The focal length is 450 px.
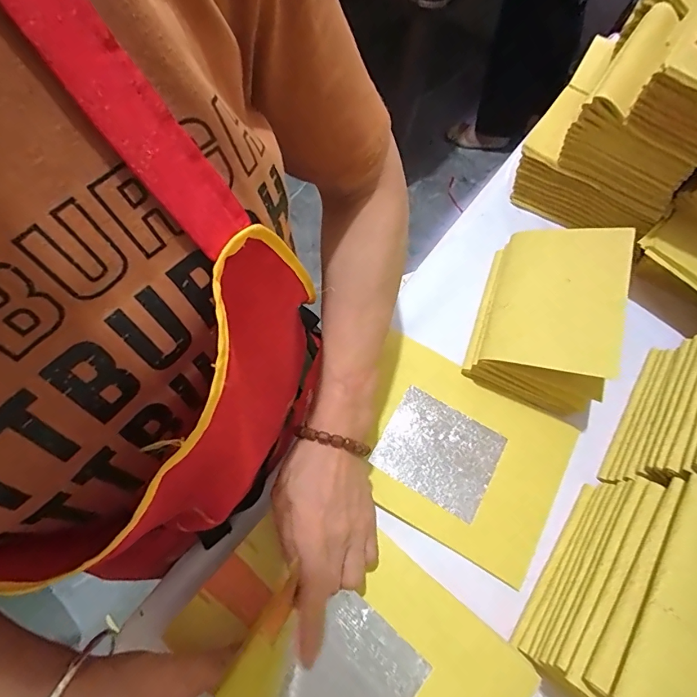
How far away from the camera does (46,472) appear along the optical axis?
16.4cm

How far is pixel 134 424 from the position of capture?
0.613 feet

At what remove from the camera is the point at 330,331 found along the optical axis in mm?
328

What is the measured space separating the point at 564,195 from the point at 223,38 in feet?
1.470

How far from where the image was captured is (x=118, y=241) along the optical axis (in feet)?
0.517

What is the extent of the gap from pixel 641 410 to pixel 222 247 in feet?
1.432

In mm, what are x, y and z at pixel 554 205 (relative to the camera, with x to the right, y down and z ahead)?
(243, -168, 525)

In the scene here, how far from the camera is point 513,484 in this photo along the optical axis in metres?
0.419

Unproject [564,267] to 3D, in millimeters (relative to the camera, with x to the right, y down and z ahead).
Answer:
(209, -78, 432)

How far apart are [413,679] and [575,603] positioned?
0.434 ft

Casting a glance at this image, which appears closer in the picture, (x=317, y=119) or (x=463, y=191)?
(x=317, y=119)

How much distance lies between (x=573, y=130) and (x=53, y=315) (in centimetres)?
48.8

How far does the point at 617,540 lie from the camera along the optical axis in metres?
0.343

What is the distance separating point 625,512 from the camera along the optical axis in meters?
0.361

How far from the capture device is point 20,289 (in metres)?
0.140

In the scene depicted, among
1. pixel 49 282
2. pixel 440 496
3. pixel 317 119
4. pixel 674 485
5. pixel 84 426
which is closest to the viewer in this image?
pixel 49 282

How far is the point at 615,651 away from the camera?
287mm

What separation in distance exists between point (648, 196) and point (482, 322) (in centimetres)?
21.5

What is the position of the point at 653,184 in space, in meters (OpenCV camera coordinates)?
(0.305, -0.164, 0.446)

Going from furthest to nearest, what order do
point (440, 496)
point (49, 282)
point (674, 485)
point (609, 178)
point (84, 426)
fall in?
point (609, 178) → point (440, 496) → point (674, 485) → point (84, 426) → point (49, 282)

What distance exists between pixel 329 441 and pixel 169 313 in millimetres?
171

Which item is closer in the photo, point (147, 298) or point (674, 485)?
point (147, 298)

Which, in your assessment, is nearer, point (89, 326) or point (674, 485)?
point (89, 326)
